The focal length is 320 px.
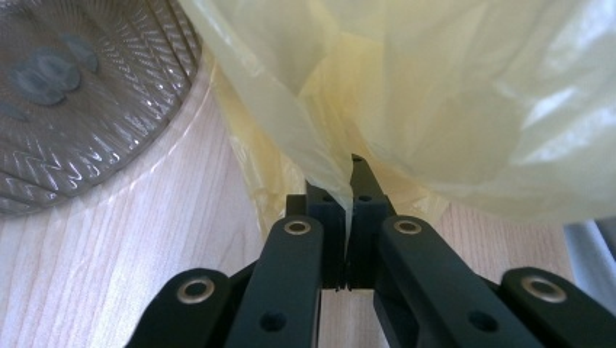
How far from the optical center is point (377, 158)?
0.121 meters

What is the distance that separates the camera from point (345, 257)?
0.279ft

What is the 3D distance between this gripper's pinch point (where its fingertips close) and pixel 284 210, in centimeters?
2.1

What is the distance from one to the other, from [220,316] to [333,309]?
0.234 ft

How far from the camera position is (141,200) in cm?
13.7

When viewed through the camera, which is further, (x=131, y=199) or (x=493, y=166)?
(x=131, y=199)

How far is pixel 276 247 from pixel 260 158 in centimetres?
6.3

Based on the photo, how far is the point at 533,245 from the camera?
0.118 metres

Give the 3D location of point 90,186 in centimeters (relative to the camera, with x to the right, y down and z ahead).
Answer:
(-9.5, 0.6, 13.8)

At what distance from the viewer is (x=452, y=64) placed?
0.400 ft

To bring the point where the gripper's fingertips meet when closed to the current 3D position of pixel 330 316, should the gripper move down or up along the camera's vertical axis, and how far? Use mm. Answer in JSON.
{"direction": "down", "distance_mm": 45}

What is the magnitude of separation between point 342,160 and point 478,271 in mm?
71

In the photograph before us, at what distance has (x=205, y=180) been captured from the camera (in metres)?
0.139

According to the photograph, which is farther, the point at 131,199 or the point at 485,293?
the point at 131,199

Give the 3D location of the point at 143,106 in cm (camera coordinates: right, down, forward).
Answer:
(-7.4, -3.0, 14.2)

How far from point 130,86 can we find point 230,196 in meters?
0.068

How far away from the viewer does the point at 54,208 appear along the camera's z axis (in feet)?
0.457

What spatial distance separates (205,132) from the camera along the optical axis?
149 mm

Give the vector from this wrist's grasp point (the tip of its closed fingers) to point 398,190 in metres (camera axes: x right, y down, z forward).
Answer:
(0.024, 0.000, 0.006)

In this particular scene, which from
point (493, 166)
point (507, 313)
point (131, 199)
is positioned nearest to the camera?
point (507, 313)

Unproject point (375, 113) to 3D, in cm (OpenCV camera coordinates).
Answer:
(2.7, -2.3, 12.3)

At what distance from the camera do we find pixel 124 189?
140mm

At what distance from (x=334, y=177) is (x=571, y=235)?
87 millimetres

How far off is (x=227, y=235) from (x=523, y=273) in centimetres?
10.1

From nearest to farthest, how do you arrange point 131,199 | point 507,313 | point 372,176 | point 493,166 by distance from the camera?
1. point 507,313
2. point 372,176
3. point 493,166
4. point 131,199

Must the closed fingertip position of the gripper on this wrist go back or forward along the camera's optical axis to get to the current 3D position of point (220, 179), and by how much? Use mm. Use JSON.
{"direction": "forward", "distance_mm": 26}
